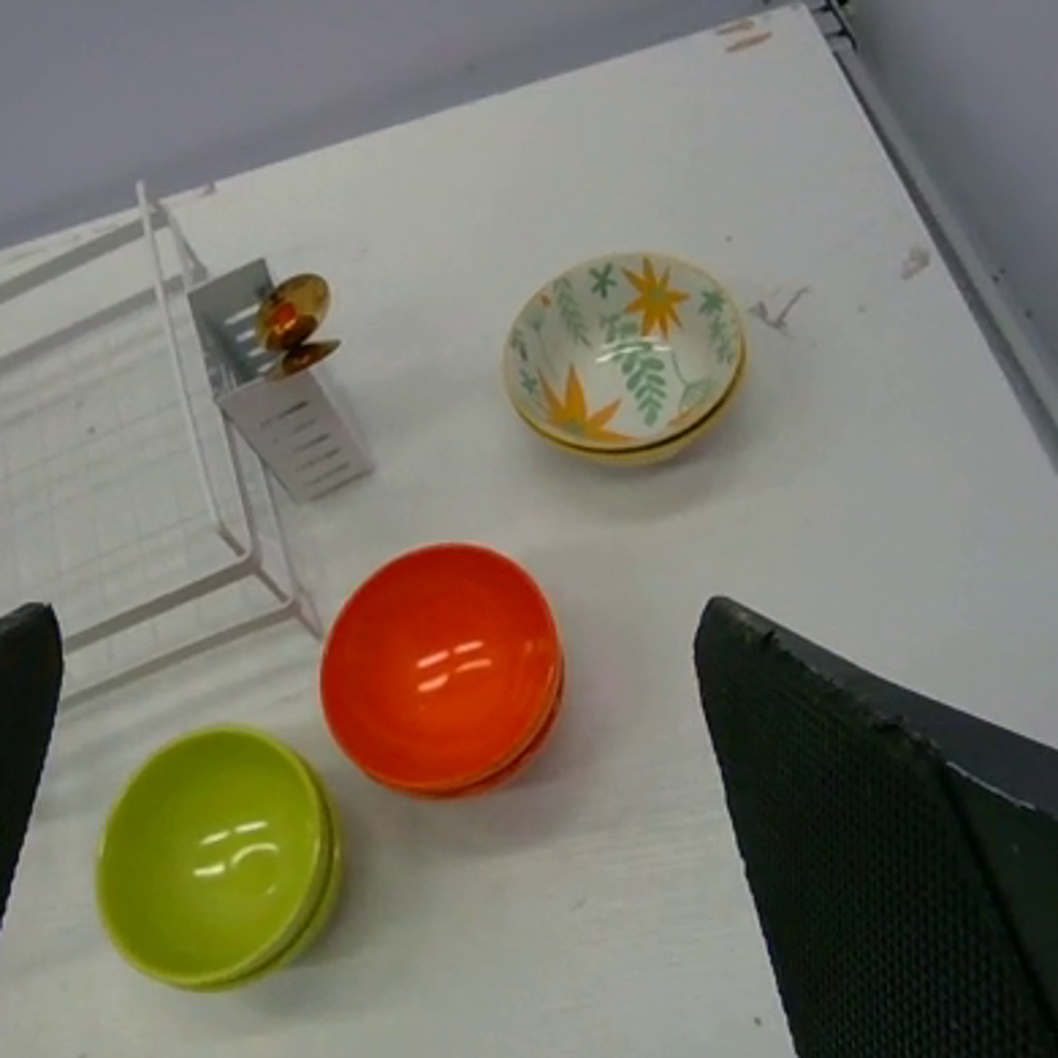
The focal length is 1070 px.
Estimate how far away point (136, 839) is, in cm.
49.7
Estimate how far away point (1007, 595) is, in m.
0.489
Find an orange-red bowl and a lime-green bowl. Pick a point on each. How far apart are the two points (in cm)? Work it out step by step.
Orange-red bowl: pixel (440, 652), depth: about 51.7 cm
Lime-green bowl: pixel (212, 864), depth: about 50.4 cm
Offset in the image plane: about 14.7 cm
Depth offset = 51.7 - 50.4 = 1.3 cm
Total distance = sqrt(offset in the image plane^2 + depth offset^2) = sqrt(14.7^2 + 1.3^2) = 14.8 cm
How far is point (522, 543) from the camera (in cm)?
57.6
